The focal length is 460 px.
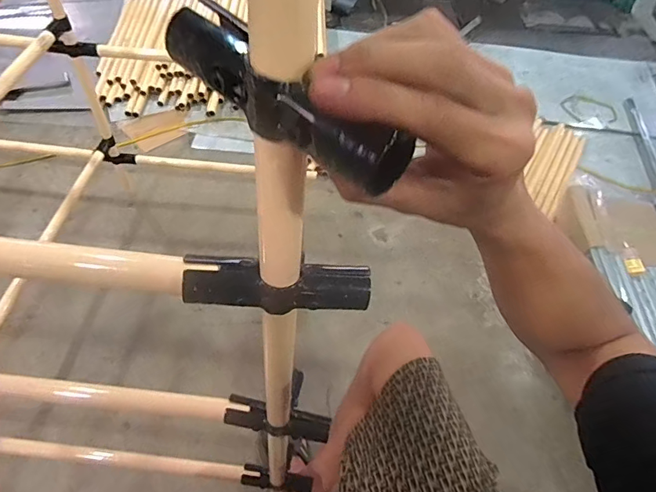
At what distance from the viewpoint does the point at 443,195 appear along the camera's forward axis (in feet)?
0.74

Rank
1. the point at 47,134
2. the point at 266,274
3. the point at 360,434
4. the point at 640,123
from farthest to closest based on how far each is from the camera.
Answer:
the point at 640,123, the point at 47,134, the point at 360,434, the point at 266,274

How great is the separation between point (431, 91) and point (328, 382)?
3.434 ft

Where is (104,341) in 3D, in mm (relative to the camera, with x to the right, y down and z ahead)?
(-573, 244, 1170)

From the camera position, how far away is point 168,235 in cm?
139.8

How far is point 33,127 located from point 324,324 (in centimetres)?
130.2

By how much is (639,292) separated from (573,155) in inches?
24.18

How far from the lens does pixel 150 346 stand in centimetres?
115.8

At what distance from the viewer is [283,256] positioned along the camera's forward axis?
0.949 ft

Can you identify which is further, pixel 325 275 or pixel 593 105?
pixel 593 105

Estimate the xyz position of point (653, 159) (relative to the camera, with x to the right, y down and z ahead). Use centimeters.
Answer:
(124.2, -33.0, 174.2)

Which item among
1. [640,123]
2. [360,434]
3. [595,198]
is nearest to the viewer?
[360,434]

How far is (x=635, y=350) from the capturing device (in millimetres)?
362

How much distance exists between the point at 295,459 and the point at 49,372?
2.118 feet

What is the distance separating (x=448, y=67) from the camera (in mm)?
175

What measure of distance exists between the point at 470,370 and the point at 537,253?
98.1 cm

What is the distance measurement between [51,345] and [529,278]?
47.30 inches

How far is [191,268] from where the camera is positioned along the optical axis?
31.4 cm

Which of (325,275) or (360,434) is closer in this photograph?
(325,275)

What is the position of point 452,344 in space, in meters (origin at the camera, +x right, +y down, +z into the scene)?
(0.337, 0.266, 1.236)

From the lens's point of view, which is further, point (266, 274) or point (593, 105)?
point (593, 105)

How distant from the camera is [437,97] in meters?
0.18

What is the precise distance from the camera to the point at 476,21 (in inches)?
81.74
